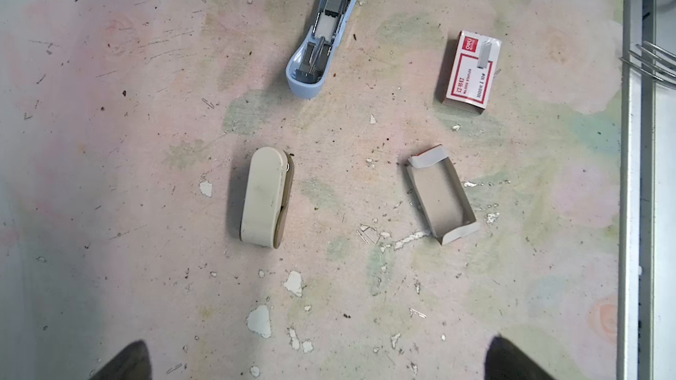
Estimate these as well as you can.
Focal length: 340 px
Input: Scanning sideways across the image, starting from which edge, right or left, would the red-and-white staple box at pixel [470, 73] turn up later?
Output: Left.
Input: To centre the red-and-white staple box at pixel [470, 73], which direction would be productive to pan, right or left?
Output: Right.
